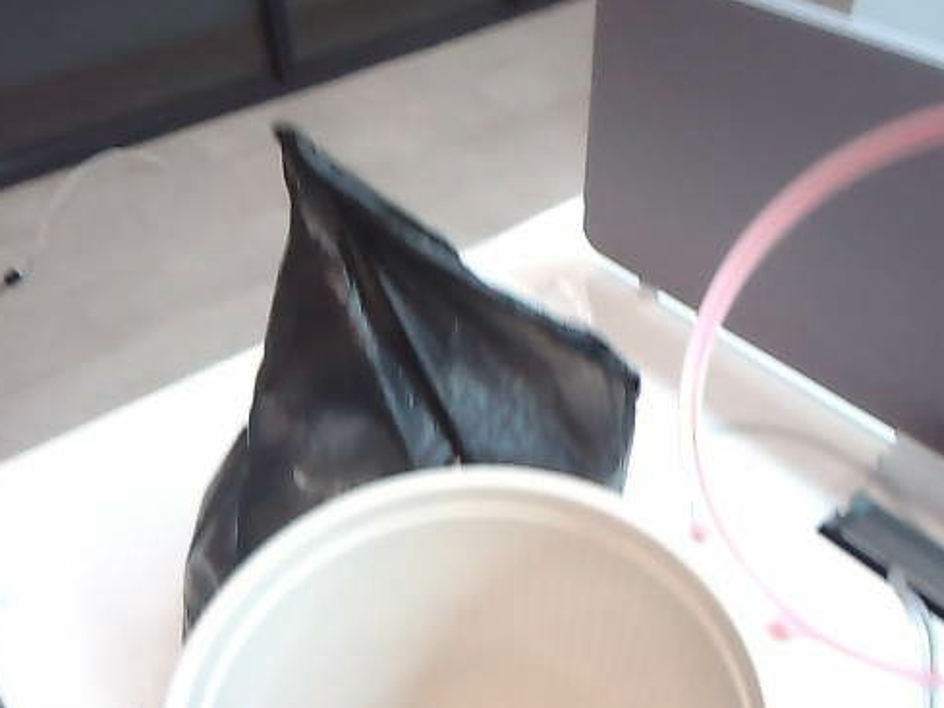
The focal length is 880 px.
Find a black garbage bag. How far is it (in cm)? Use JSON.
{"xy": [402, 365], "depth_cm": 47.3}
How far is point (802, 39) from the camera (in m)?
0.679
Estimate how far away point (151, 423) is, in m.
0.819
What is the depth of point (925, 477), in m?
0.740
